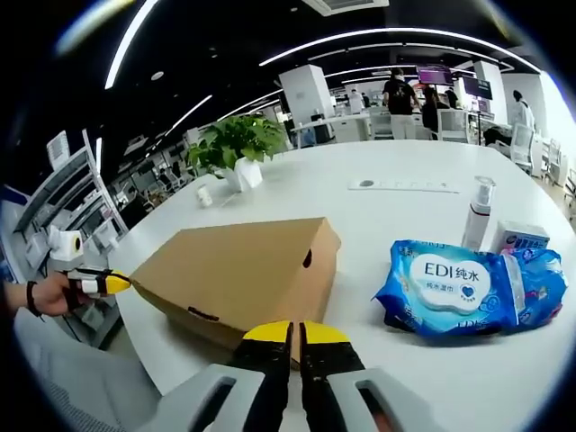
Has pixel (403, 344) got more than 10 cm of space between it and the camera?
yes

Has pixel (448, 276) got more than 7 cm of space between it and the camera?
yes

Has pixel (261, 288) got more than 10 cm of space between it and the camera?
yes

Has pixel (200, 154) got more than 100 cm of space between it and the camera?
no

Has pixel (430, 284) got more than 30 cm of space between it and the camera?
no

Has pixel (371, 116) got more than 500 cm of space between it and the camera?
no

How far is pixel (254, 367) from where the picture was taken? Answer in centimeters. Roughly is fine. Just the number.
6

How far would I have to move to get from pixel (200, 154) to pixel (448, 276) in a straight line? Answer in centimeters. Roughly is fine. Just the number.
74

